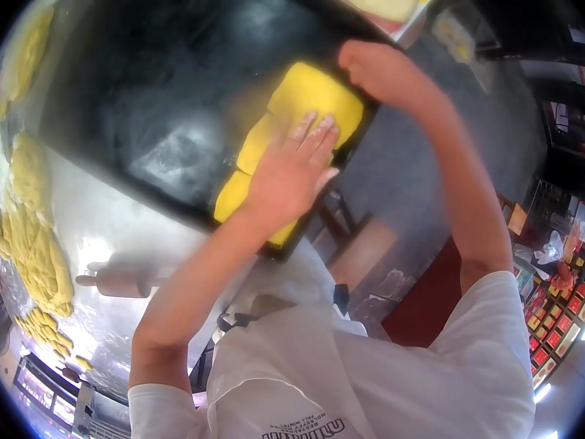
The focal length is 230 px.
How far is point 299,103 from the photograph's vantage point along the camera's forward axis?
0.976ft

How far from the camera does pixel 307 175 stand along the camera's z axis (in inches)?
11.67

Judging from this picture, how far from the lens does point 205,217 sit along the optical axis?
0.355 metres

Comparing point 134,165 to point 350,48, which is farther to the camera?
point 134,165

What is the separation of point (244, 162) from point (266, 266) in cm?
25.6

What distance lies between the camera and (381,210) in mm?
1596

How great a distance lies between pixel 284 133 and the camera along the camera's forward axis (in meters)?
0.306

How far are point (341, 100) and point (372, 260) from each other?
0.543m

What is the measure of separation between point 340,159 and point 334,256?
41.5 centimetres

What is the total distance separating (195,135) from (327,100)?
0.671ft

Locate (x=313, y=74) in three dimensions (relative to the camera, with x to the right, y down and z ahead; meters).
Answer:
(0.029, -0.213, 0.281)

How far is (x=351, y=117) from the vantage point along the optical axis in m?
0.315

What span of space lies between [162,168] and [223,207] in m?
0.122

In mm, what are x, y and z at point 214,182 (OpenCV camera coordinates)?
(-121, -58, 333)

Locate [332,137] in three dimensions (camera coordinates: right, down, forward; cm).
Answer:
(5.8, -12.0, 30.9)

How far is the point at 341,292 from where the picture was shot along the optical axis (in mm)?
418

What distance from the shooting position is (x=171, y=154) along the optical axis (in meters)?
0.302

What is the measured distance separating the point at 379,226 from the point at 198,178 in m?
0.539

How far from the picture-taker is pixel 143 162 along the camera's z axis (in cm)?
29.9
